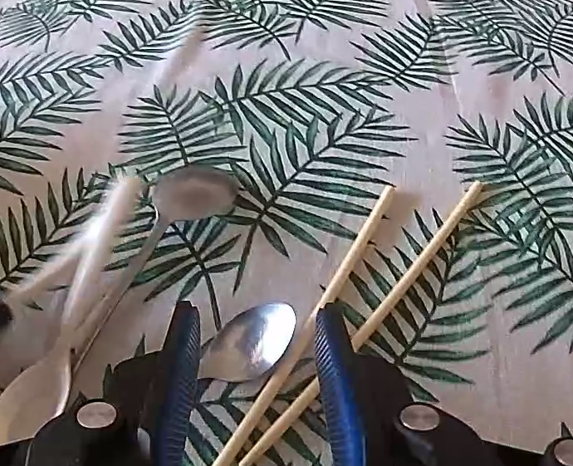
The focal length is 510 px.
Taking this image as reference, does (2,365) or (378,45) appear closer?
(2,365)

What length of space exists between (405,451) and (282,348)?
0.460 ft

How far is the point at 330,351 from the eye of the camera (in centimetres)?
10.8

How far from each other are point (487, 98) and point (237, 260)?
206 mm

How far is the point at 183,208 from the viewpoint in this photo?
10.38 inches

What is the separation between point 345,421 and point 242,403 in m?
0.129

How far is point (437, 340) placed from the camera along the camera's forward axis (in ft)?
0.731

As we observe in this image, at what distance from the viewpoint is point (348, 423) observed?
0.284ft

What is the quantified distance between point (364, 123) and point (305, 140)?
0.041 metres

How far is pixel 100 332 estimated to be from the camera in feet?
0.744

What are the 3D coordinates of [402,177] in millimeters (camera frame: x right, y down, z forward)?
(65, -31, 281)

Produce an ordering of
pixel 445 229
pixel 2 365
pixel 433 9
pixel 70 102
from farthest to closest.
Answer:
pixel 433 9, pixel 70 102, pixel 445 229, pixel 2 365

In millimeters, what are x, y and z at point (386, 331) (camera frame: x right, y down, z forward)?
(45, 45, 227)

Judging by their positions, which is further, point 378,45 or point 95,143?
point 378,45

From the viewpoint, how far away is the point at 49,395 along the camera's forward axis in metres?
0.203

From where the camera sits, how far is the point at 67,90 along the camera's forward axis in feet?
1.113

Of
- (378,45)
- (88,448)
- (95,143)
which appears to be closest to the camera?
(88,448)

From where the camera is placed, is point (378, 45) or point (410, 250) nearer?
point (410, 250)

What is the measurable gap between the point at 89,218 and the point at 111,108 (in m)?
0.094

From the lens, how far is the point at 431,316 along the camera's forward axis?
0.230m

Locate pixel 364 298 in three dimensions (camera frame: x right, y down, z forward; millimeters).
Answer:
(36, 31, 237)

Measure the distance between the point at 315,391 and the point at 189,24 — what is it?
30.2cm

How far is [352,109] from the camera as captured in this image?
31.7cm
